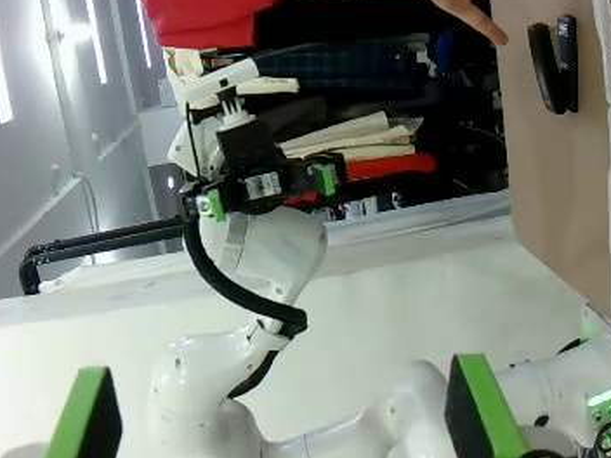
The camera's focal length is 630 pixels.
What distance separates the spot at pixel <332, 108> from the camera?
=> roughly 78.3 inches
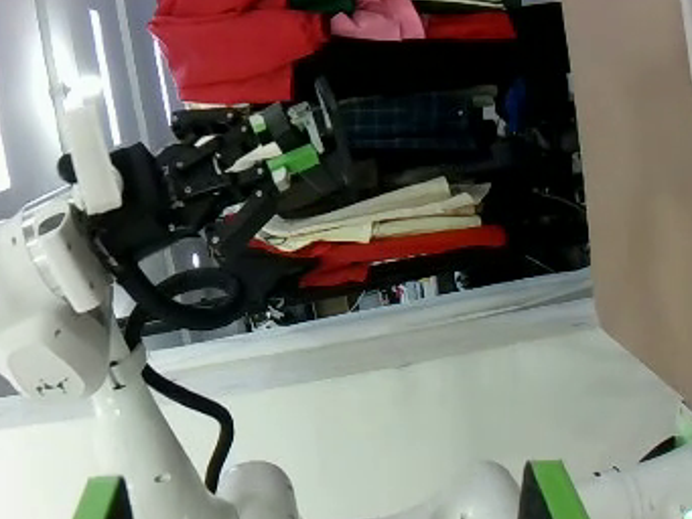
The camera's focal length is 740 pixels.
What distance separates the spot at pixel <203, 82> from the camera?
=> roughly 68.0 inches
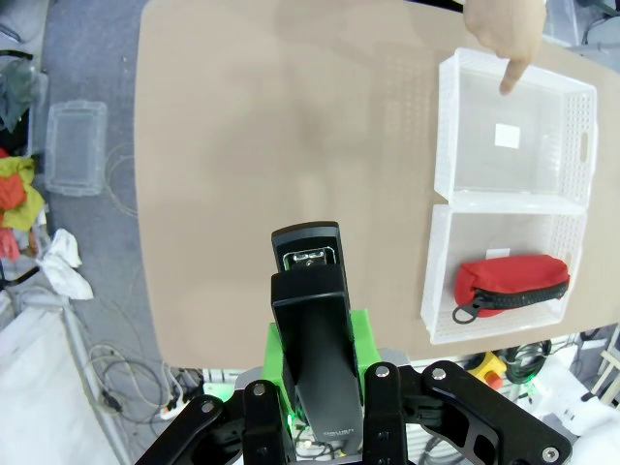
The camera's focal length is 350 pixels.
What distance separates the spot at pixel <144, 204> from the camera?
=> roughly 18.6 inches
